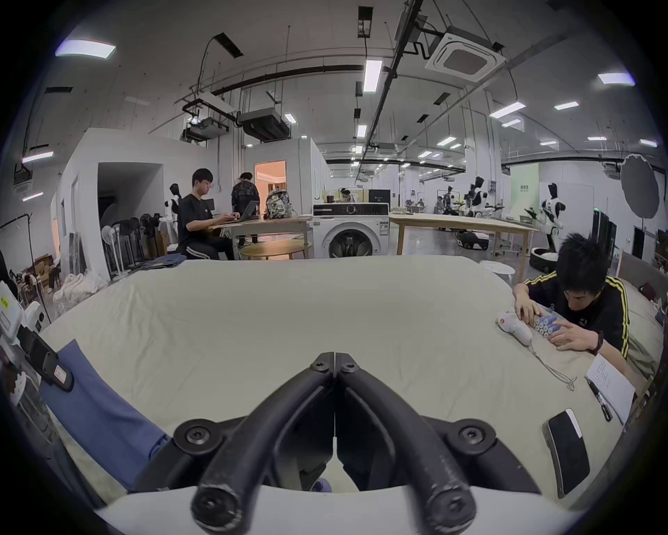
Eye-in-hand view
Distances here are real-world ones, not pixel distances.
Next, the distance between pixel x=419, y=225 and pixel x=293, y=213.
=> 1125 millimeters
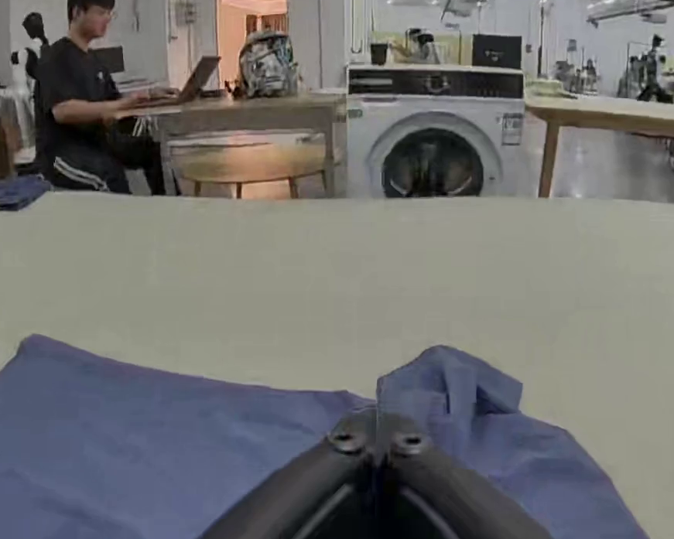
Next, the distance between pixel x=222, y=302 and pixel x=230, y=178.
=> 1221 millimeters
